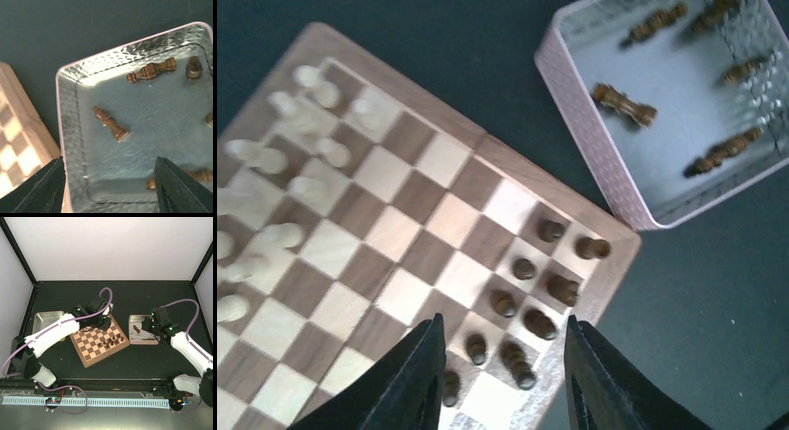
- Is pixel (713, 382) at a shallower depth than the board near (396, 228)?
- no
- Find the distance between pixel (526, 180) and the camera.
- about 25.5 centimeters
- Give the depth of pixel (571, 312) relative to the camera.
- about 25.5 centimeters
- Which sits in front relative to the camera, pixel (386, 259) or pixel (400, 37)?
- pixel (386, 259)
